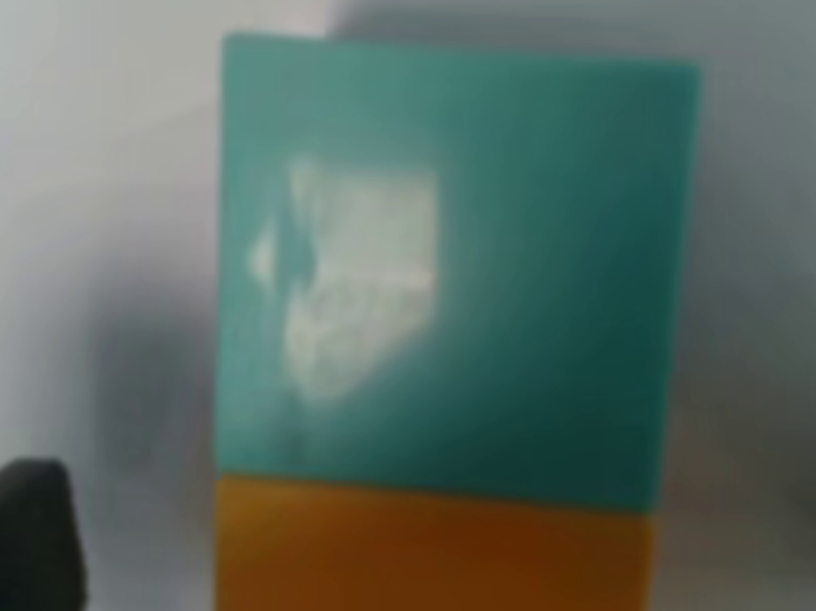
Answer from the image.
grip width for the teal block at (461,248): 4.3 cm
the orange block at (438,564) range from camera: 9.8 cm
